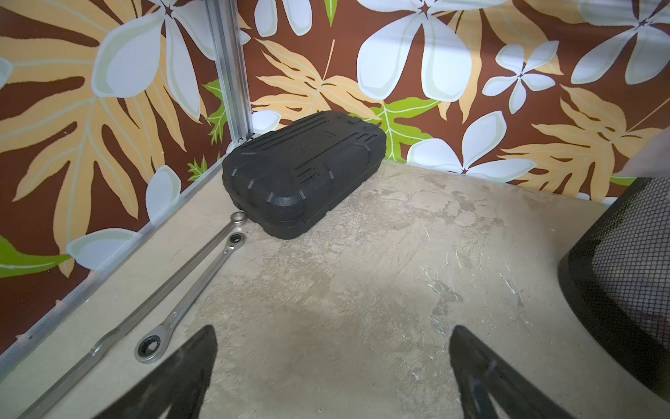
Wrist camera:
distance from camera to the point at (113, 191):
29.4 centimetres
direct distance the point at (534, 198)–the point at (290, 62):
48.6 centimetres
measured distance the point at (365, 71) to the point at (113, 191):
40.6 centimetres
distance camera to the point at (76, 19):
22.6 centimetres
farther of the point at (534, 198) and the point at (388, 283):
The point at (534, 198)
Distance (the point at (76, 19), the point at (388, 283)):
40.0 centimetres
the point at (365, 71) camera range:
40.9 centimetres
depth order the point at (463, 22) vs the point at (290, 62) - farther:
The point at (290, 62)
